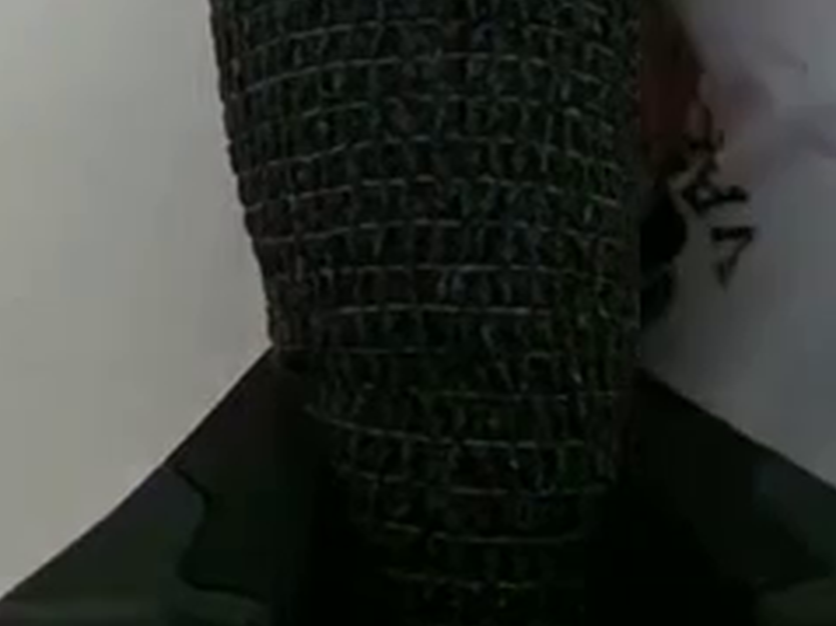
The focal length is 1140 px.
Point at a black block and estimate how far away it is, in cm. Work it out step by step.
Location: (418, 113)
Endpoints: (248, 224), (642, 192)
Size in pixels = √((642 - 248)² + (224 - 192)²) = 395 px
Actual size ≈ 2.9 cm
Depth = focal length × actual size / size in pixels = 1140 × 2.9 / 395 = 8.4 cm
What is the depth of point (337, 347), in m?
0.08
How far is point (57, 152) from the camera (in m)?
0.15
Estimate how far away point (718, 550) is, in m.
0.06
